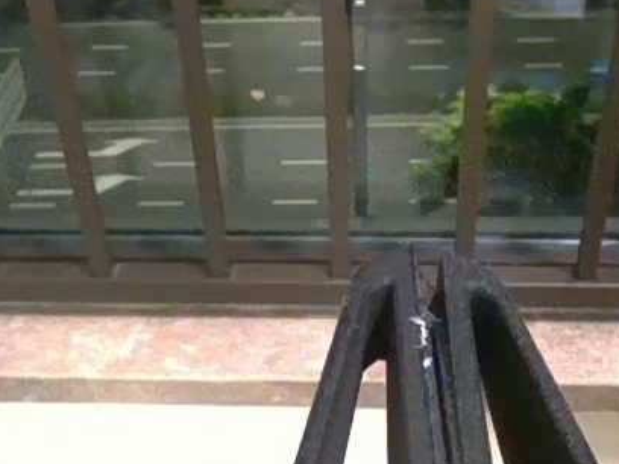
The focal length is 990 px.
Pixel (x=75, y=428) and pixel (x=82, y=216): distance in centimetres? Digits only.
25.1

How far off is pixel (x=82, y=216) from whoever took this picture in centimetres? Digits only.
101.5

Check whether the distance from the camera to pixel (x=3, y=17) exceeds 40 cm. Return a boolean.
True

